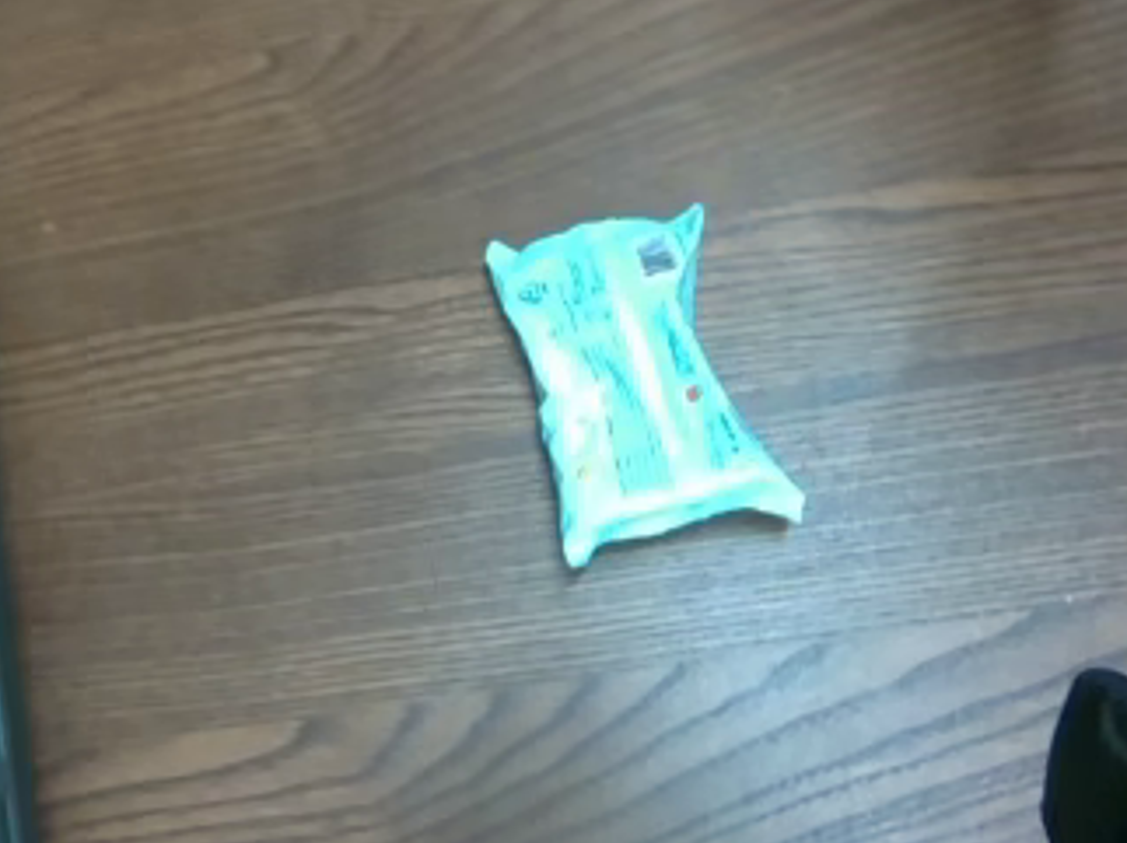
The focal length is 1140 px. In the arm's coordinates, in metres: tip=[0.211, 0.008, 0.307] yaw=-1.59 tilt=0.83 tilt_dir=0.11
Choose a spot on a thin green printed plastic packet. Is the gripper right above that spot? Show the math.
Thin green printed plastic packet: at (659, 463)
Going straight down, the gripper lands at: (552, 759)
Gap right in the picture ≈ 0.040 m
Gap up in the picture ≈ 0.096 m
Picture right, in the arm's axes = (cos(yaw), sin(yaw)) = (cos(-1.59), sin(-1.59)) = (-0.019, -1.000)
Picture up, in the arm's axes = (-sin(yaw), cos(yaw)) = (1.000, -0.019)
Move = gap right * picture right + gap up * picture up = 0.040 * (-0.019, -1.000) + 0.096 * (1.000, -0.019) = (0.095, -0.042) m
Goal = tip + move = (0.211, 0.008) + (0.095, -0.042) = (0.306, -0.034) m
Length of the move = sqrt(0.095^2 + (-0.042)^2) = 0.104 m
Lined up (within 0.02 m)? 0.104 >= 0.02, so no
